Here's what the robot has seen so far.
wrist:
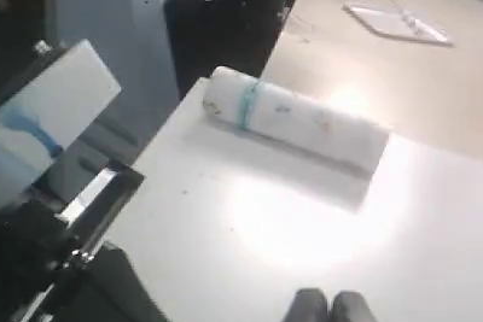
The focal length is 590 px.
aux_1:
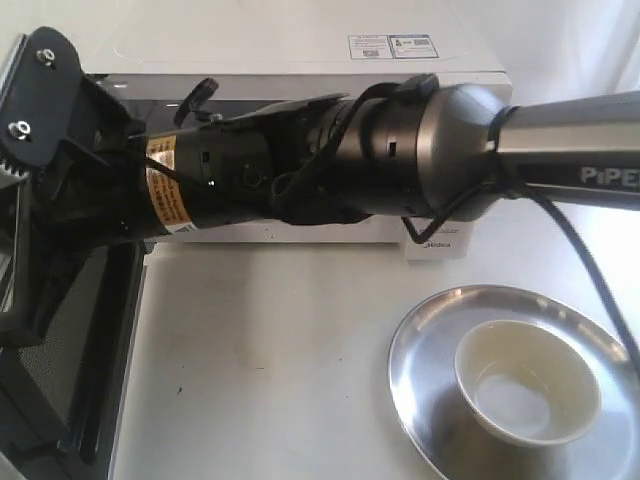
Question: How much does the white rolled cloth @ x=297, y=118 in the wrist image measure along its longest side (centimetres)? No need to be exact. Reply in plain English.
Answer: Roughly 24 centimeters at its longest.

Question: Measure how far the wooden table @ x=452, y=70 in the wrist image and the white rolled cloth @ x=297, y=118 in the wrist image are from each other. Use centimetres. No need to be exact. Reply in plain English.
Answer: That's roughly 68 centimeters.

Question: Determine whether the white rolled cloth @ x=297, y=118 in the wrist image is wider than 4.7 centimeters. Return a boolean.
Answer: True

